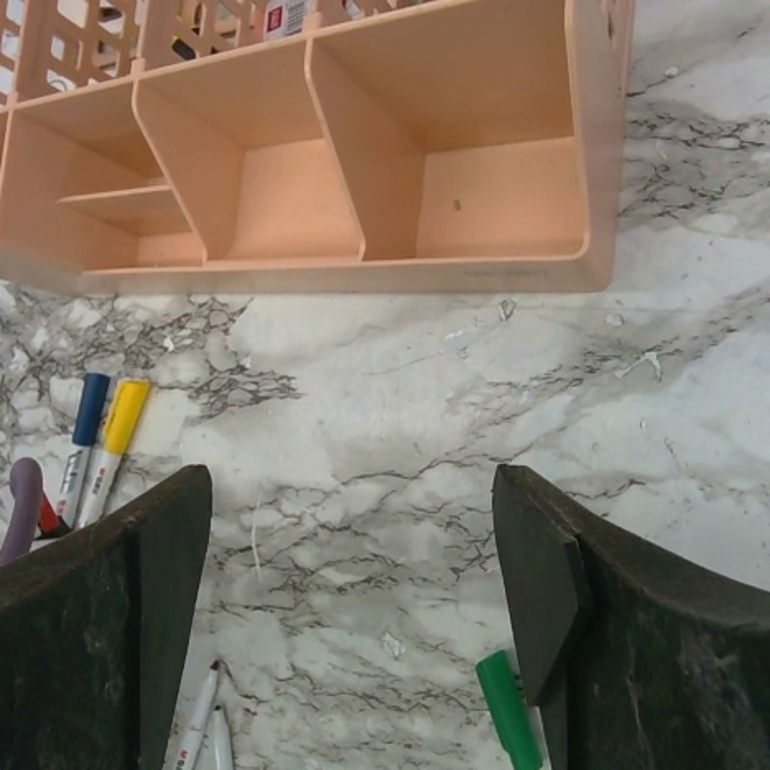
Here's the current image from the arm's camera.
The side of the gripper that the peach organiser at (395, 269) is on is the right.
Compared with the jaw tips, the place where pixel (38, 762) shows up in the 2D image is lower.
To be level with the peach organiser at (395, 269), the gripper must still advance 4 in.
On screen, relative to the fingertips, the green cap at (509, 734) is lower.
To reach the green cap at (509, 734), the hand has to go right.
